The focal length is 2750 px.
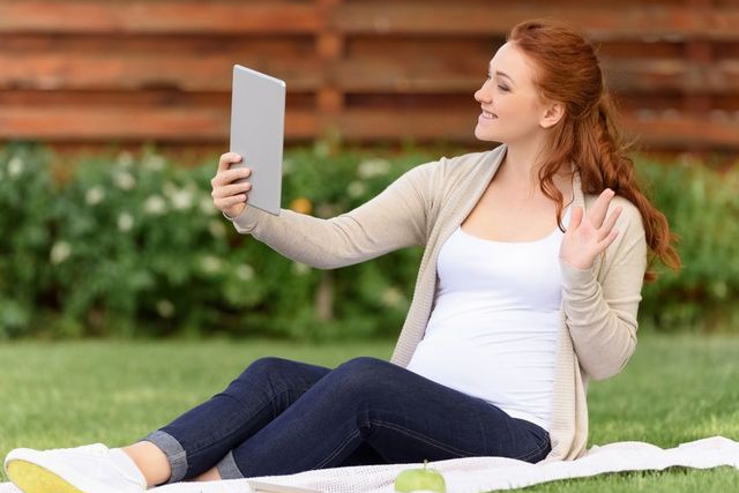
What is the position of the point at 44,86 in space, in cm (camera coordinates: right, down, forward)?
(-163, -81, 1380)

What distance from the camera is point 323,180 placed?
502 inches

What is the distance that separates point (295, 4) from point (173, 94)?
2.61 feet

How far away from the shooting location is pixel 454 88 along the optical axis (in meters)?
13.6

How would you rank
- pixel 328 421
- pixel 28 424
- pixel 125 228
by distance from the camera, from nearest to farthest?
pixel 328 421
pixel 28 424
pixel 125 228

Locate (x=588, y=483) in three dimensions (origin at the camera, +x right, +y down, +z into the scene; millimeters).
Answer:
(445, 481, 5581)

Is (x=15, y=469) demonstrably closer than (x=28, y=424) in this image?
Yes

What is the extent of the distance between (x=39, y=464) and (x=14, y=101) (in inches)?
335

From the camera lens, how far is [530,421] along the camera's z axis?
19.4ft

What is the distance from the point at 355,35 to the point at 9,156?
6.04 ft

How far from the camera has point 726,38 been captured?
13915mm

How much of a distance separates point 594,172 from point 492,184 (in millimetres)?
293

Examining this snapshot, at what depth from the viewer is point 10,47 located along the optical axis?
14.0 m

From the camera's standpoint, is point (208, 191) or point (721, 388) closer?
point (721, 388)

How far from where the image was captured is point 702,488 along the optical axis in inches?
214

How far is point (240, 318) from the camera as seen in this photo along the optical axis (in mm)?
13089

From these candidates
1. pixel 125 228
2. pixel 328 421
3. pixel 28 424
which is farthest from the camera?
pixel 125 228

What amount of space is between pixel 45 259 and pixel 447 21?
239 centimetres

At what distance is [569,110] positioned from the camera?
20.2 feet

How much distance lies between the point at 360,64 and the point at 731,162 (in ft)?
6.55

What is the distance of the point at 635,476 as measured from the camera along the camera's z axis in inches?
224

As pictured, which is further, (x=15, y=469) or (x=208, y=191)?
(x=208, y=191)

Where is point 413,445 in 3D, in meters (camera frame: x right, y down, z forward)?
(0.09, 0.41, 5.62)
